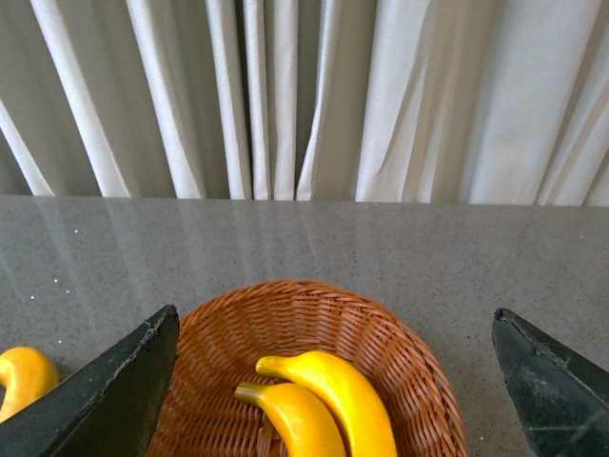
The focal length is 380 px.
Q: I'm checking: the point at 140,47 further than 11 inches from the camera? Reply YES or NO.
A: YES
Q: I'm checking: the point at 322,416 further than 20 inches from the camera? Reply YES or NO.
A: NO
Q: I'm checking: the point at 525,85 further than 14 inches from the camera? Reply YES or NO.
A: YES
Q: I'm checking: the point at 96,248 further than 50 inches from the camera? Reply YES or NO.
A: NO
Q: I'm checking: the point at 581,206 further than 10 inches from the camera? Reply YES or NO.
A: YES
